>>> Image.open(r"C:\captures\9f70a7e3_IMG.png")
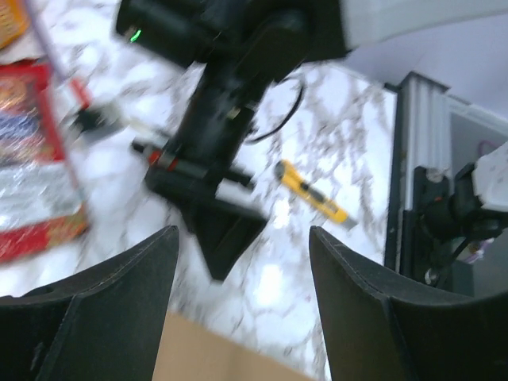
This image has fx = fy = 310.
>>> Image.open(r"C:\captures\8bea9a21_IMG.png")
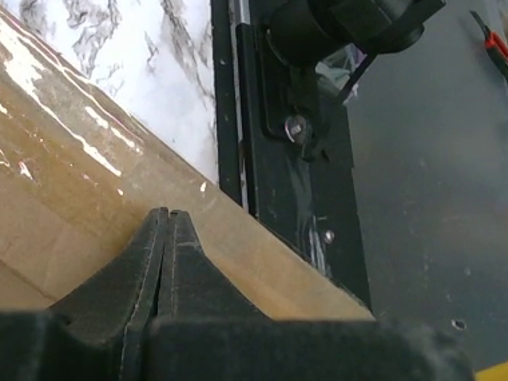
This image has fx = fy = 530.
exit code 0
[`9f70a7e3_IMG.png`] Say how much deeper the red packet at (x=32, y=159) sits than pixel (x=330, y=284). 22.7 centimetres.
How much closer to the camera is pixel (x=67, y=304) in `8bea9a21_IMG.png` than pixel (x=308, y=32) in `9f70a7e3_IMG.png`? 10.5 centimetres.
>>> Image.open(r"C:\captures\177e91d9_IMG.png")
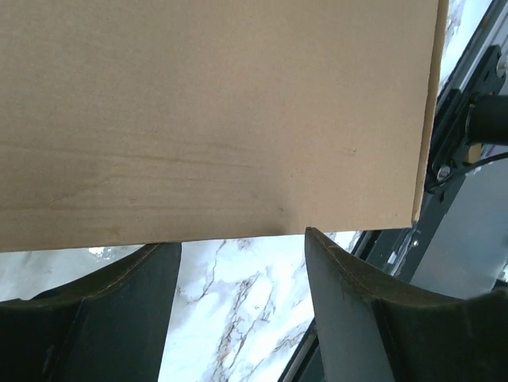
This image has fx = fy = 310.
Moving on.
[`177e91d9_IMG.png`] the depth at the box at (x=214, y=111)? 13.0 centimetres.
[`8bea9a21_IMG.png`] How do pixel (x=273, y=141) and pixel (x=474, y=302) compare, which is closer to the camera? Pixel (x=273, y=141).
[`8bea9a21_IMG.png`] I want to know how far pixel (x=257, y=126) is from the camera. 45.4 centimetres.
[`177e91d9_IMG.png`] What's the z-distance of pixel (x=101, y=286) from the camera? 7.9 centimetres.
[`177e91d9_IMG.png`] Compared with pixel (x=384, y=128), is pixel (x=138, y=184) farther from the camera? No.
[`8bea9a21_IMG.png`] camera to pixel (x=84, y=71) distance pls 35.5 centimetres.
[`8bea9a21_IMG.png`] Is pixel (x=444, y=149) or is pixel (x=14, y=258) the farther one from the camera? Pixel (x=444, y=149).
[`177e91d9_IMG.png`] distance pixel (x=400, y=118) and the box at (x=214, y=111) 14.3 centimetres.
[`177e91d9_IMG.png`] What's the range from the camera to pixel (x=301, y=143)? 16.1 centimetres.
